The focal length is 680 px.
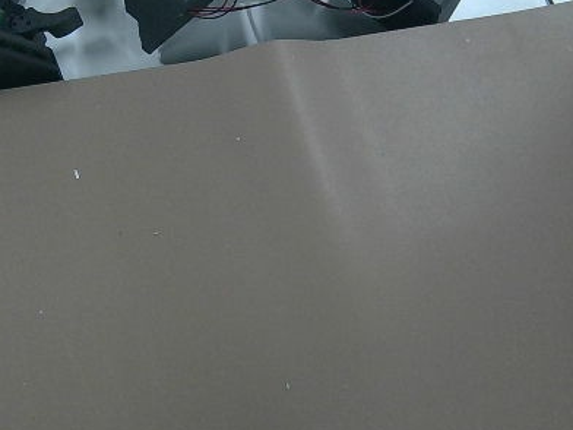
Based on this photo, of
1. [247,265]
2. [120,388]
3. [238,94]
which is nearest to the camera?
[120,388]

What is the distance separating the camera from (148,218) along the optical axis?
45.7cm

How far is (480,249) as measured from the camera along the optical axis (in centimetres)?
47.1

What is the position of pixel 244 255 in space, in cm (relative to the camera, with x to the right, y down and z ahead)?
(-2.8, 2.7, 45.4)

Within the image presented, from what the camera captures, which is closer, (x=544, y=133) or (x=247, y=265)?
(x=247, y=265)

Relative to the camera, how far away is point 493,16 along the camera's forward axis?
1.769 ft

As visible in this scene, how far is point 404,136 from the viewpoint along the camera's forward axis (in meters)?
0.50

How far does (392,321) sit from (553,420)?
0.378 ft

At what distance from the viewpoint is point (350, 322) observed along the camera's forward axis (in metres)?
0.45

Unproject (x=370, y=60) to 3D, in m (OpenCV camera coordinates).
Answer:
(0.064, -0.118, 0.515)

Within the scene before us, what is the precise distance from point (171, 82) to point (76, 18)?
171 millimetres

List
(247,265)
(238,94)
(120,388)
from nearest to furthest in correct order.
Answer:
(120,388) → (247,265) → (238,94)

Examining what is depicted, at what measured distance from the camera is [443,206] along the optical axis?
47.9 cm

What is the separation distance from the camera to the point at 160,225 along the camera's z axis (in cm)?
45.6

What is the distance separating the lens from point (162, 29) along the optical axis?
22.16 inches

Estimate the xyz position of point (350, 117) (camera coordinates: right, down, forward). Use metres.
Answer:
(0.047, -0.071, 0.497)

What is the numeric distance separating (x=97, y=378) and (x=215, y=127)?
0.612ft

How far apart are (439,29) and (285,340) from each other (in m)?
0.27

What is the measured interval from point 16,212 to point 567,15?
17.58 inches

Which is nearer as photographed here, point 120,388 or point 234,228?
point 120,388

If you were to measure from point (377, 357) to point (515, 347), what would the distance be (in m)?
0.09

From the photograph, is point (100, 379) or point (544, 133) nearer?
point (100, 379)

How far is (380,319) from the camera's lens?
448 mm
